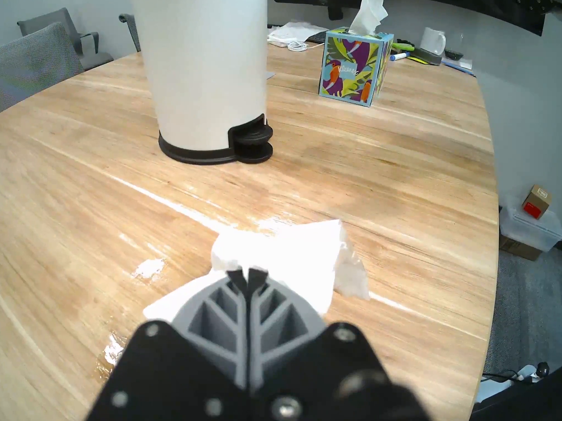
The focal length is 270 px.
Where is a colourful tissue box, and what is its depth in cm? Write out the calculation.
Position in the image: (354, 67)
Edge pixels: (348, 102), (359, 34)
Span in the image = sqrt((359 - 348)**2 + (102 - 34)**2) = 69 px
Actual span ~ 13.0 cm
Depth = focal length * actual span / span in the image = 270 * 13.0 / 69 = 50.9 cm
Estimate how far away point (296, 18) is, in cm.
122.9
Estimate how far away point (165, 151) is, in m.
0.400
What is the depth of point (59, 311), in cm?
22.0
